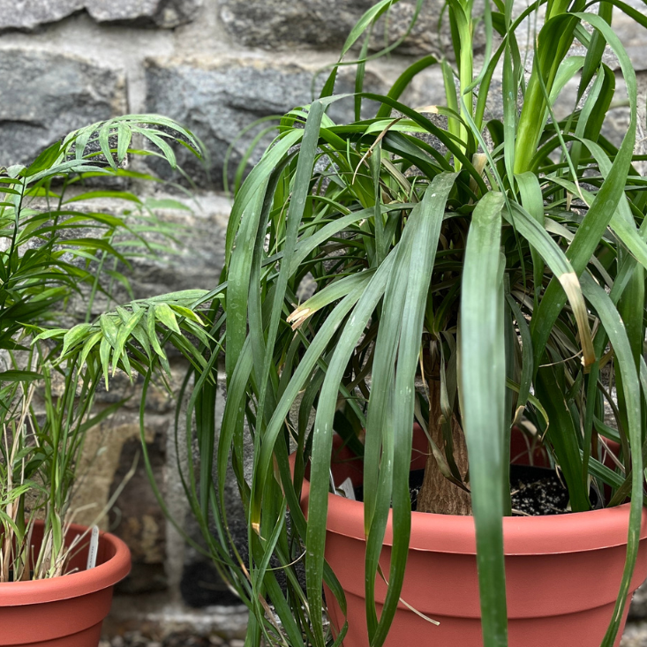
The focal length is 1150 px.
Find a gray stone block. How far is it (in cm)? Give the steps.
Location: (234, 101)
Opposite edges: (146, 109), (382, 88)
Apparent size = sqrt((382 - 146)**2 + (109 - 88)**2) = 237 px
Physical size ~ 24.8 cm
Distance from the camera = focal length * physical size / apparent size = 1150 * 24.8 / 237 = 120.3 cm
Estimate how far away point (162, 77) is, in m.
1.196
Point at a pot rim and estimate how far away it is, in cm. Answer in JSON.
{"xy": [513, 527], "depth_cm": 85.5}
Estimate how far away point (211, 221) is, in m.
1.214
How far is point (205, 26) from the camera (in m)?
1.199
